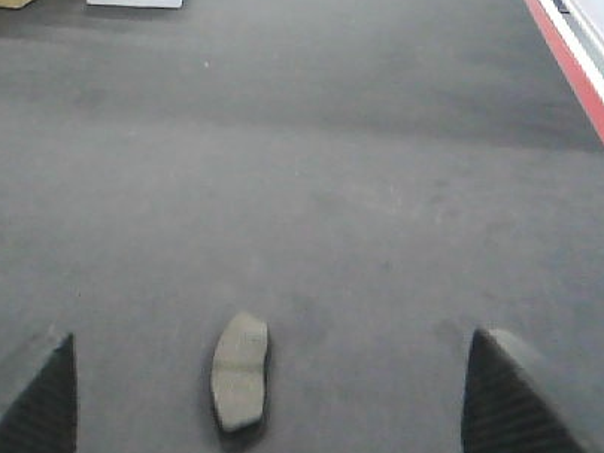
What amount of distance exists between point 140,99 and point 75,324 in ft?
1.238

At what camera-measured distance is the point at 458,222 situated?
64.5cm

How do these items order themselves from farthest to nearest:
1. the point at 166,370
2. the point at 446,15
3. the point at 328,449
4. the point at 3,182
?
the point at 446,15 > the point at 3,182 > the point at 166,370 > the point at 328,449

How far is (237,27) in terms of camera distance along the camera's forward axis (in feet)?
3.392

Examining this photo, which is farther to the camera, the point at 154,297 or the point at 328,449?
the point at 154,297

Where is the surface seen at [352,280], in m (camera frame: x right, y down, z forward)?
(0.038, 0.041, 0.565)

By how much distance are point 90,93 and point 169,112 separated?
0.103m

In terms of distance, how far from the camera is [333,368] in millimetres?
485

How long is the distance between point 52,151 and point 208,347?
1.028ft

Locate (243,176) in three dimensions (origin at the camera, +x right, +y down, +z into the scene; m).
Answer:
(-0.054, -0.047, 0.687)

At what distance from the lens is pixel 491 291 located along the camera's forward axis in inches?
22.29

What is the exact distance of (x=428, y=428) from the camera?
450mm

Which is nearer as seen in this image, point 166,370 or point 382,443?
point 382,443

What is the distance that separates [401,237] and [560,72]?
1.542 ft

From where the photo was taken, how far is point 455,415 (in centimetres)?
46.1

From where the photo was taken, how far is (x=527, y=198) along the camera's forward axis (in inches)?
27.03

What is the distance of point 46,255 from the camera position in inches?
22.18

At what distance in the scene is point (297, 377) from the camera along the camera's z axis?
476mm

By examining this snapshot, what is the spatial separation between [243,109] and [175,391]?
422 millimetres

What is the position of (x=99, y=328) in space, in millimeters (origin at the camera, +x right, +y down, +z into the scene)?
(-138, 70, 500)

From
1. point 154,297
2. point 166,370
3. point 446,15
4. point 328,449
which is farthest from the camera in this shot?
point 446,15

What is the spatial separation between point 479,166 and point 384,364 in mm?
309
